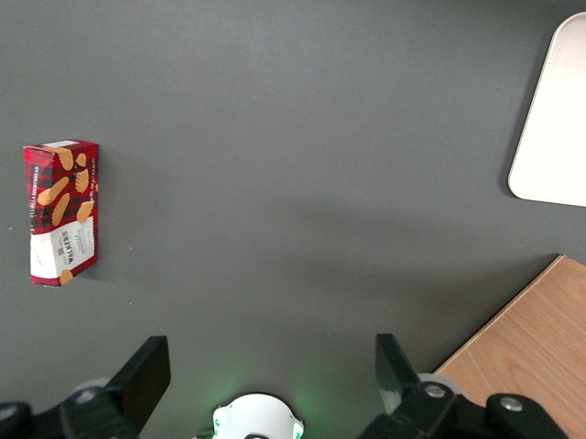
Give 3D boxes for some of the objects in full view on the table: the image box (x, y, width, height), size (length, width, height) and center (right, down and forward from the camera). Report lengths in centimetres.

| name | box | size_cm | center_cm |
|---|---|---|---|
| red cookie box | [24, 140, 75, 147] | [21.1, 5.2, 10.8] | [-35.0, -1.5, 55.0] |

